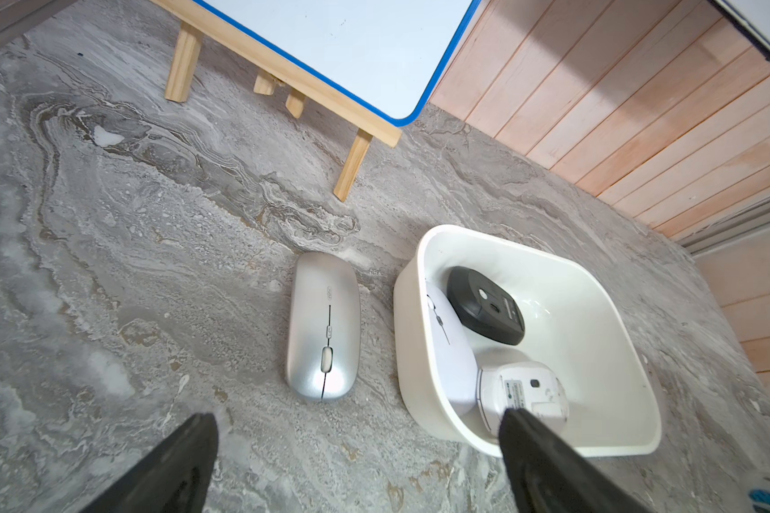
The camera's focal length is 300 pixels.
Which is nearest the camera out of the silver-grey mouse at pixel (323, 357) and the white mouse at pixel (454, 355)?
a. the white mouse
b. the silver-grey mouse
b
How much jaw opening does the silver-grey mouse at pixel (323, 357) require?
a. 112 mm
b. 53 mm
b
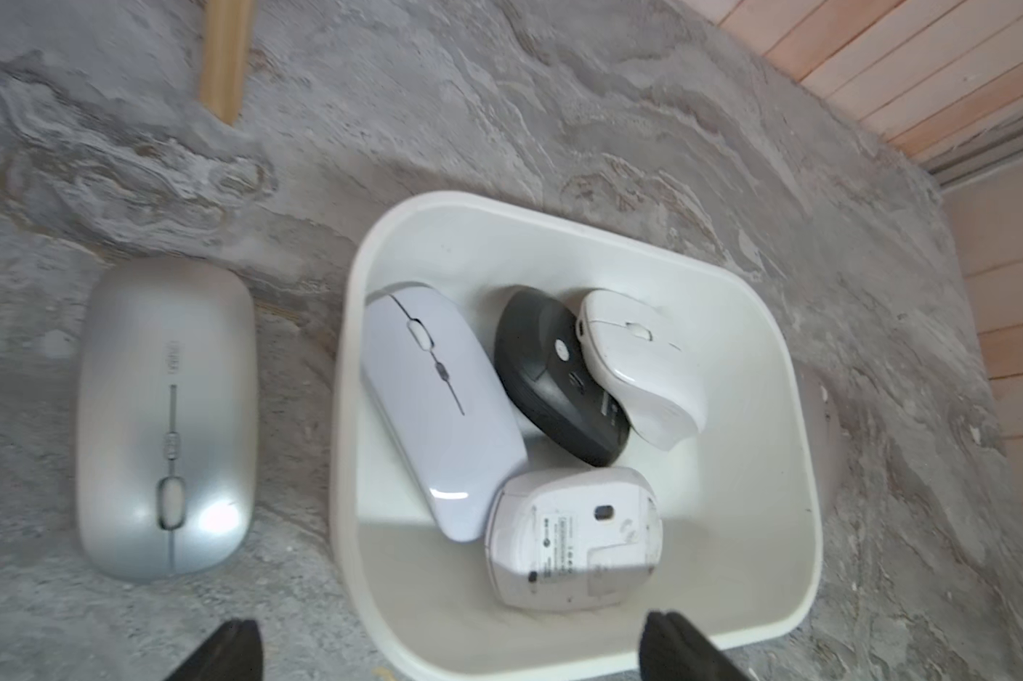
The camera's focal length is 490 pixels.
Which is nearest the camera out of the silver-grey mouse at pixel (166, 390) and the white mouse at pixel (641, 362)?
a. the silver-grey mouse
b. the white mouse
a
